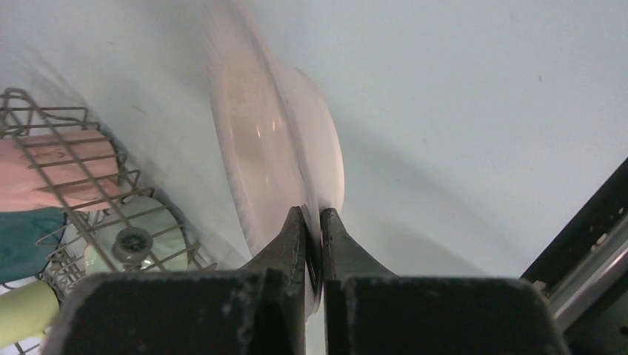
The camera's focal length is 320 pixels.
[request] Work out how far the spot at pixel (415,108) is from the camera's viewpoint. Give it in m.
[reply] 0.222
[request] How far from the camera would you say the spot at pixel (526,147) is (m)?
[reply] 0.197
[request] How far off is the spot at pixel (177,242) from the spot at pixel (415,108) (m)?
[reply] 0.274
[request] For this photo, is the spot at pixel (301,271) or the spot at pixel (295,52) closer to the camera?
[reply] spot at pixel (301,271)
[request] How far is it from the spot at pixel (526,147) over to the spot at pixel (295,52) (m)?
[reply] 0.178
[request] For this image, determine the depth of the spot at pixel (395,89). Give it in m.
[reply] 0.226
[request] Which of the spot at pixel (613,195) or the spot at pixel (177,242) is the shorter distance from the camera?
[reply] spot at pixel (613,195)
